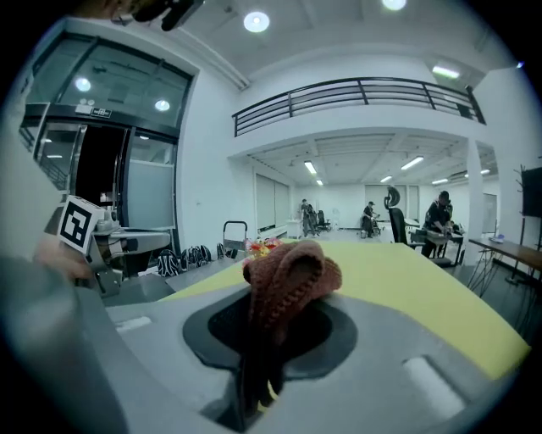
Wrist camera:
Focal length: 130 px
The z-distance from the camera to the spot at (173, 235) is 2.33m.
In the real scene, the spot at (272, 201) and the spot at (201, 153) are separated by 3.54m, point to point.
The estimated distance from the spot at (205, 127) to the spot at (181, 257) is 2.73m.
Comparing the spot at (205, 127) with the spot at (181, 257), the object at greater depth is the spot at (205, 127).
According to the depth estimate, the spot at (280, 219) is 6.28m from the camera.
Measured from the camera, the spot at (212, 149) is 2.57m away.
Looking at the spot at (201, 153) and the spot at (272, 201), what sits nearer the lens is the spot at (201, 153).
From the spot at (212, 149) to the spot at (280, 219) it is 4.42m.
